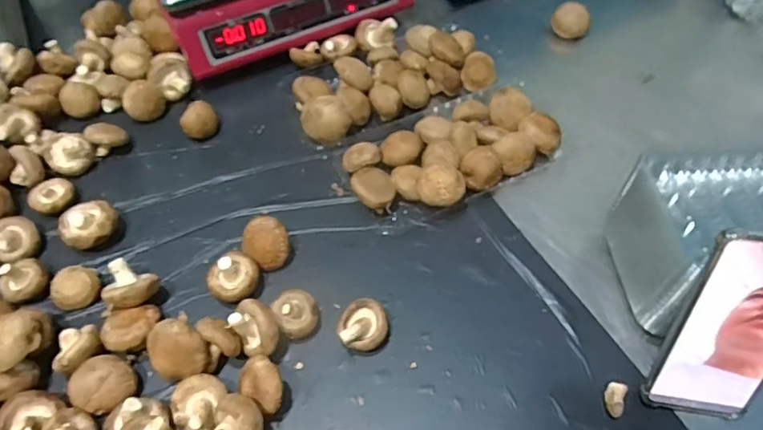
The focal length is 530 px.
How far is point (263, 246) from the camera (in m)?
0.47
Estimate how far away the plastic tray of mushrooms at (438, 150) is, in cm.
54.7
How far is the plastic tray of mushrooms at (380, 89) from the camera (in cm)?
61.2
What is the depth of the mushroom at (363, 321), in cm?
44.6
